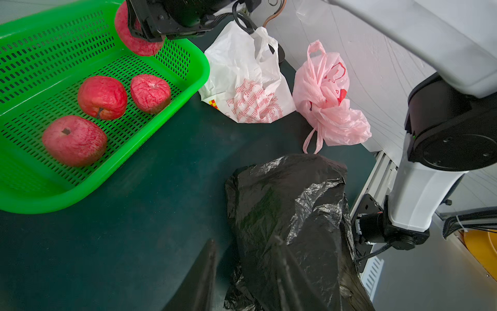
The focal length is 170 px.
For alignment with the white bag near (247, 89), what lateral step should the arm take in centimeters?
0.4 to the right
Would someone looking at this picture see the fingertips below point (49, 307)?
no
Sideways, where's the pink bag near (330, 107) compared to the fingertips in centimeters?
19.0 to the right
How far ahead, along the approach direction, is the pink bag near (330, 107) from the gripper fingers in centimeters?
32.7
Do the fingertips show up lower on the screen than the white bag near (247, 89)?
yes
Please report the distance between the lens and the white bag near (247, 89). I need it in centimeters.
40.0
